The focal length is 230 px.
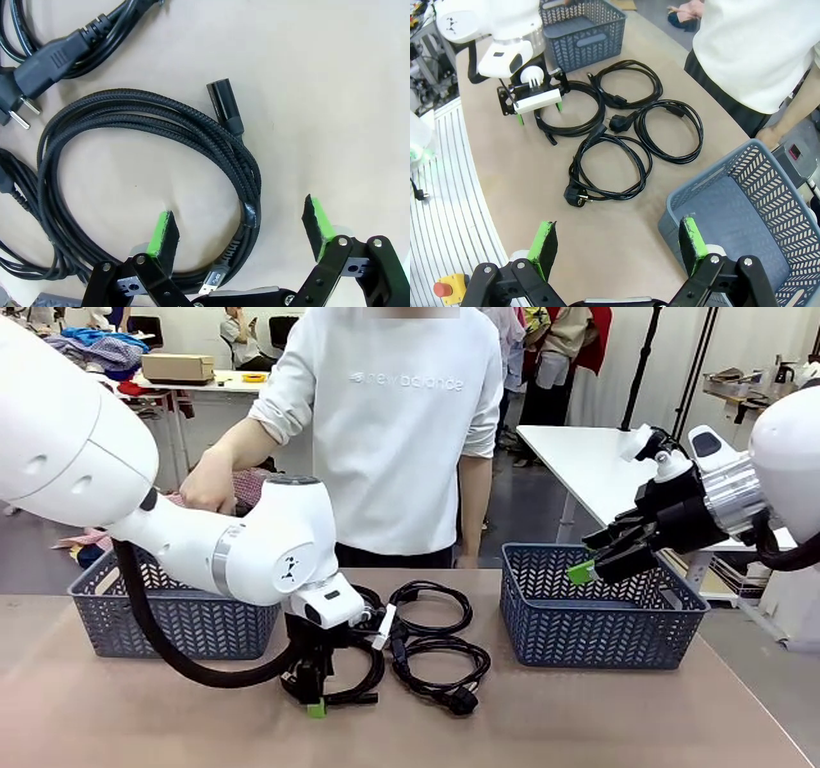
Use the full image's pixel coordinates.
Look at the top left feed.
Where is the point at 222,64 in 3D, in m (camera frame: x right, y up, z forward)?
(0.009, 0.053, 0.126)

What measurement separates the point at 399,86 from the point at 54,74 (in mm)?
224

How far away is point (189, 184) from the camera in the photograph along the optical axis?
0.500 feet

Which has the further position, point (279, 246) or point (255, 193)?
point (279, 246)

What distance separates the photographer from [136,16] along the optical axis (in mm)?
105

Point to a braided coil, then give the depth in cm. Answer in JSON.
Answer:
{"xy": [147, 128], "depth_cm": 13.0}

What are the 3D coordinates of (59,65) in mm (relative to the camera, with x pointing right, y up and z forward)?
(-76, 48, 97)

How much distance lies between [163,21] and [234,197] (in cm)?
12.1

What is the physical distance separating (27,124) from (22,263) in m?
0.198

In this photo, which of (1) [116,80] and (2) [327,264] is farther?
(1) [116,80]

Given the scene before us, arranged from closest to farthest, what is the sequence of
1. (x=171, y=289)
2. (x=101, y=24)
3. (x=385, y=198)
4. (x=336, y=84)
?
(x=171, y=289) < (x=101, y=24) < (x=336, y=84) < (x=385, y=198)

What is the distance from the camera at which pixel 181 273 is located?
182mm

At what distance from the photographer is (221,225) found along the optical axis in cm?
16.3

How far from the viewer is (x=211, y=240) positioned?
0.553ft

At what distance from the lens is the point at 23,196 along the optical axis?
0.524ft

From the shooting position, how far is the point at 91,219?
16.7 cm

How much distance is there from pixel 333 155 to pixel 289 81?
5.9 centimetres

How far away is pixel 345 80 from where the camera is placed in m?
0.125
